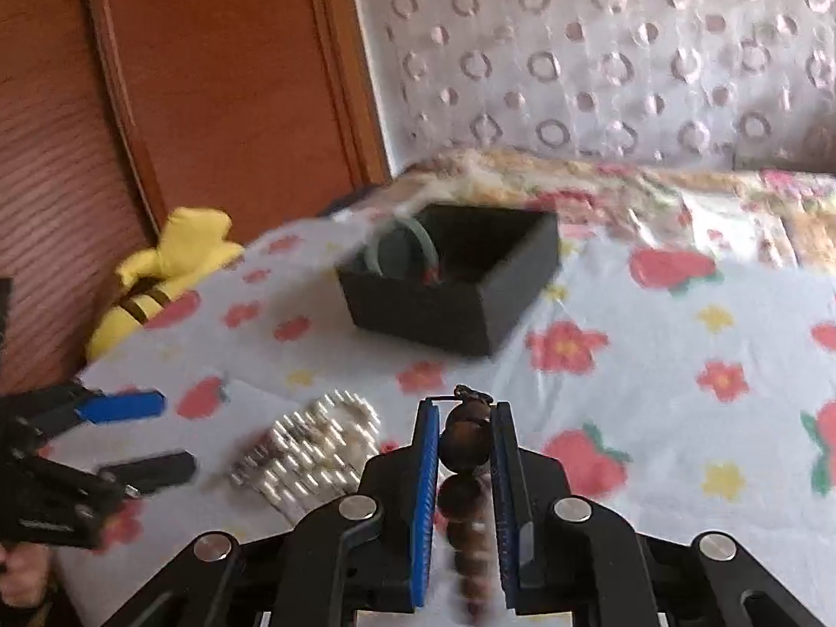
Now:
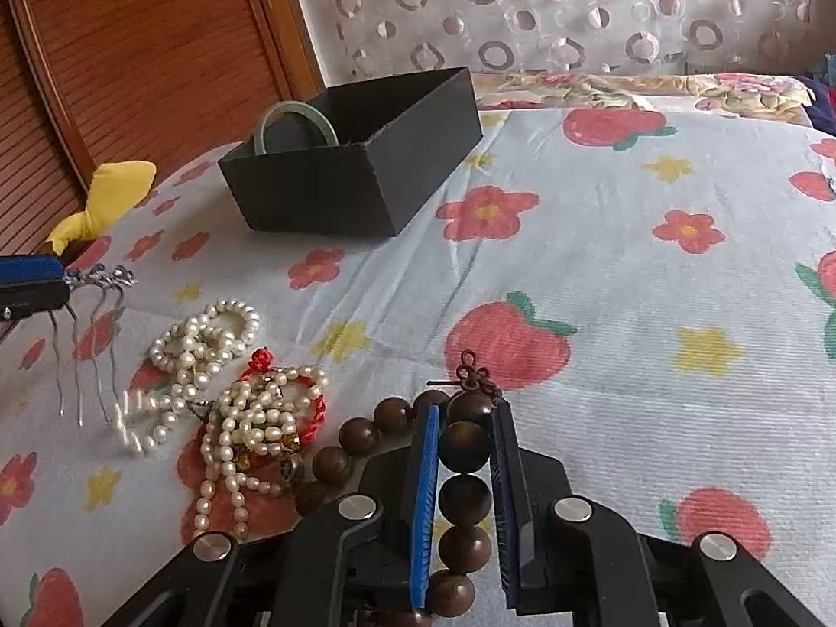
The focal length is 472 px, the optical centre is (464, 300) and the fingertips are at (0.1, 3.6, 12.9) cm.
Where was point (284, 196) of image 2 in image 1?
[396, 311]
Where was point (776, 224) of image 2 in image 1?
[791, 376]
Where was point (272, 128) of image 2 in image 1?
[384, 241]
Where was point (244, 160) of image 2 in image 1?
[361, 276]
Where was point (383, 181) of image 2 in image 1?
[488, 319]
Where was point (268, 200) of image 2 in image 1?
[380, 312]
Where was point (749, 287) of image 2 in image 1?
[762, 431]
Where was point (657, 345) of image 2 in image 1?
[689, 474]
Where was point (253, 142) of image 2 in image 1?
[365, 254]
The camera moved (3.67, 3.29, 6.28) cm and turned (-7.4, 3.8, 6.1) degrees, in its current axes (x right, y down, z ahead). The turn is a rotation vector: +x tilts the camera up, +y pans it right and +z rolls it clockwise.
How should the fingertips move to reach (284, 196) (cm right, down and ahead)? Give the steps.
Match in image 1: (396, 311)
Lens distortion: too large to triangulate
Depth ≈ 26.2 cm
Right of the camera ≈ -10.7 cm
Down from the camera ≈ -6.2 cm
Offset = (right, down, depth) - fingertips = (-10.7, -6.2, 26.2) - (0.1, 3.6, 12.9) = (-10.8, -9.8, 13.3) cm
Between the fingers? no
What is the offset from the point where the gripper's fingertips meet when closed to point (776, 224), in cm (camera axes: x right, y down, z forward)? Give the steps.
Match in image 1: (791, 376)
Lens distortion: too large to triangulate
Depth ≈ 20.1 cm
Right of the camera ≈ 16.0 cm
Down from the camera ≈ -3.9 cm
Offset = (right, down, depth) - fingertips = (16.0, -3.9, 20.1) - (0.1, 3.6, 12.9) = (15.9, -7.5, 7.2) cm
Between the fingers? no
